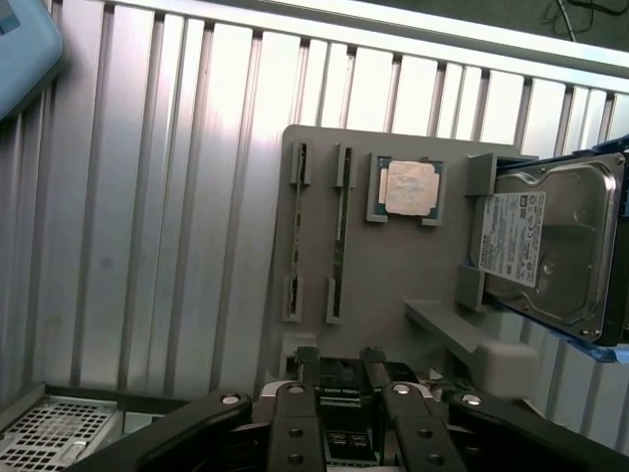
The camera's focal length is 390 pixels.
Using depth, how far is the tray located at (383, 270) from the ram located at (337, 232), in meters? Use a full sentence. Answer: In the real scene, the tray located at (383, 270) and the ram located at (337, 232) are separated by 0.054 meters, point to point.
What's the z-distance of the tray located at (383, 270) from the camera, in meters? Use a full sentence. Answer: Looking through the camera, the tray located at (383, 270) is about 0.338 meters away.
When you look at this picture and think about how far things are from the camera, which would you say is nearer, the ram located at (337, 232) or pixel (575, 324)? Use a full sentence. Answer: Of pixel (575, 324) and the ram located at (337, 232), the one nearer the lens is pixel (575, 324).
